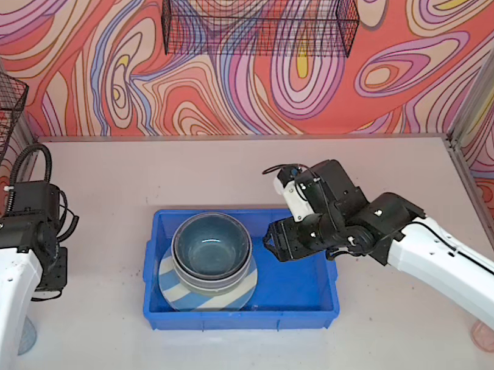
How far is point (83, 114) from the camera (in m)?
1.22
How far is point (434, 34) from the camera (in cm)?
106.4
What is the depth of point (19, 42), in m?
1.04
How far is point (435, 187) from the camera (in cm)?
114.9
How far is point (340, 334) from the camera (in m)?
0.89
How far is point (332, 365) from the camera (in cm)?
86.2
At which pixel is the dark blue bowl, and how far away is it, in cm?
(212, 254), 88.9 cm
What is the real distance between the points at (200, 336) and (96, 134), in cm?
66.5
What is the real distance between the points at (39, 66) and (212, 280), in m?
0.70
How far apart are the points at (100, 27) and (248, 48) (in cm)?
35.4
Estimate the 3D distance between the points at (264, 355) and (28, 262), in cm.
52.4
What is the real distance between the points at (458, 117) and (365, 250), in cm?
88.1
